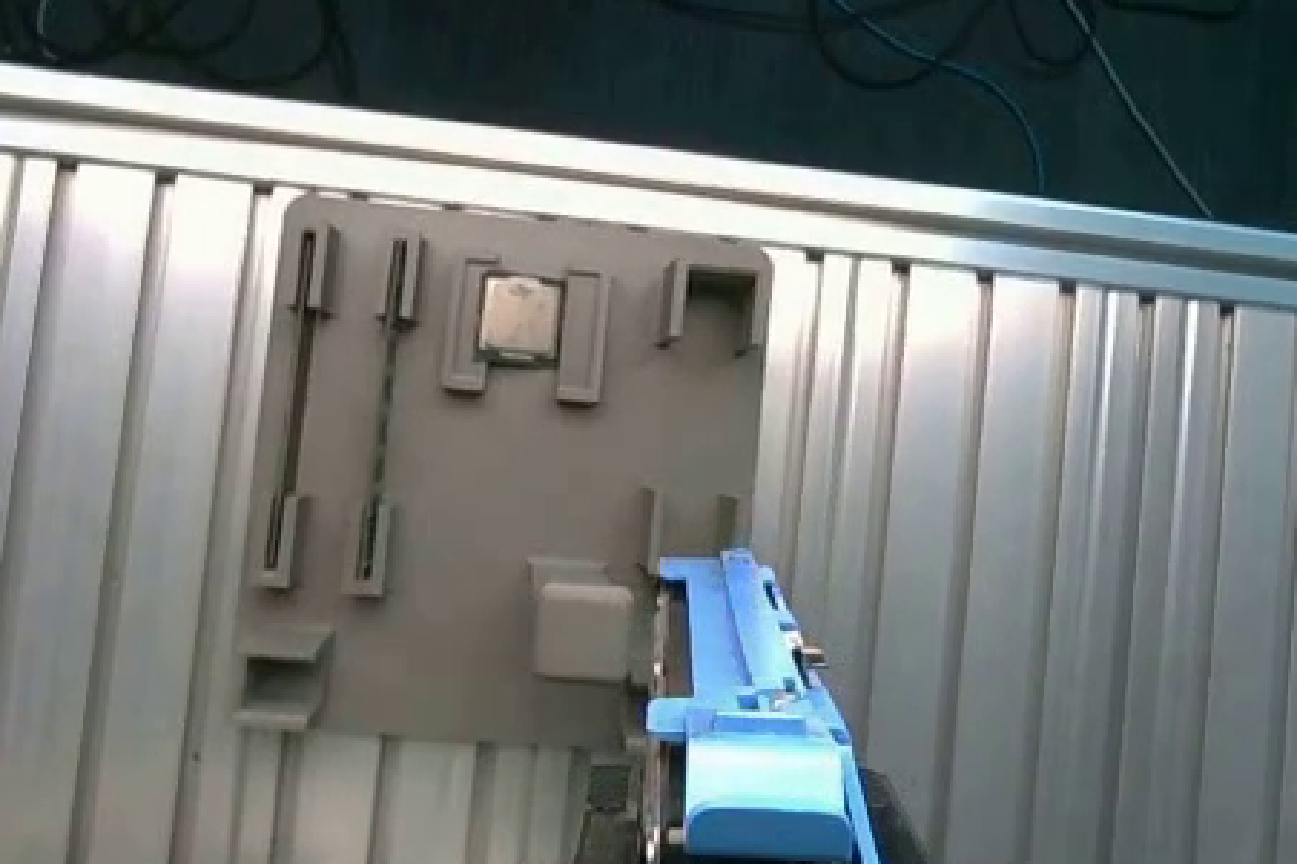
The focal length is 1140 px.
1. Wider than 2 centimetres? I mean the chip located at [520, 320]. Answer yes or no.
yes
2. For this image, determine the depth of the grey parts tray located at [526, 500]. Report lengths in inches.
18.7 inches
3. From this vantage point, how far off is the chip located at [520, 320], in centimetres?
47.1 centimetres
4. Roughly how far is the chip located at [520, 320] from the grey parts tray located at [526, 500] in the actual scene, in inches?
3.0 inches
